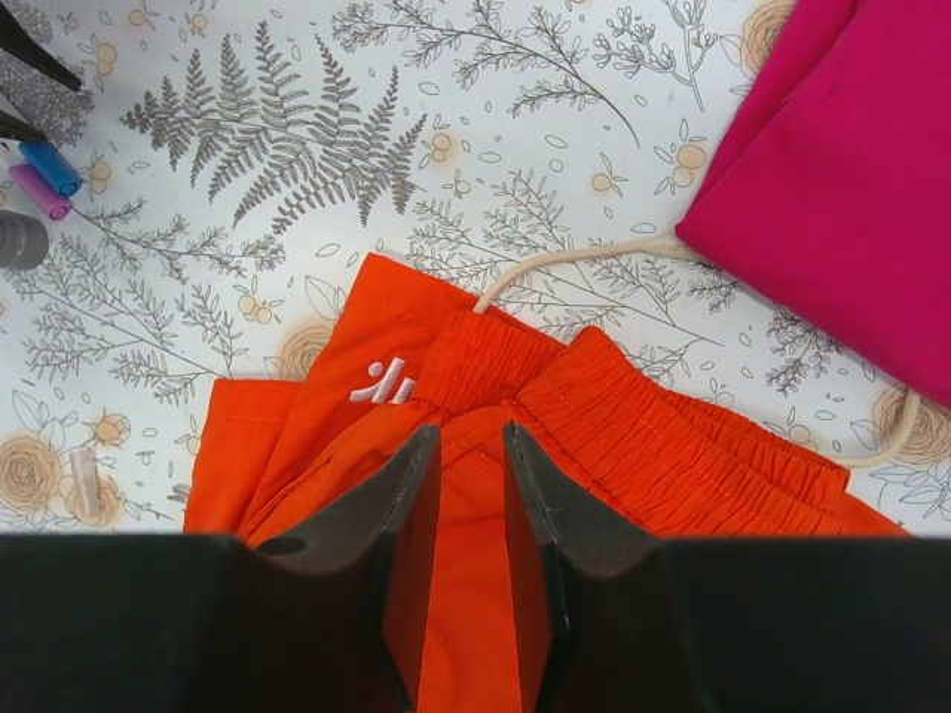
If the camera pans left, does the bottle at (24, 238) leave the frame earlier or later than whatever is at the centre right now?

Later.

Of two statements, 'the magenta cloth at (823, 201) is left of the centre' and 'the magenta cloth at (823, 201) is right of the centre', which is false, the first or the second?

The first.

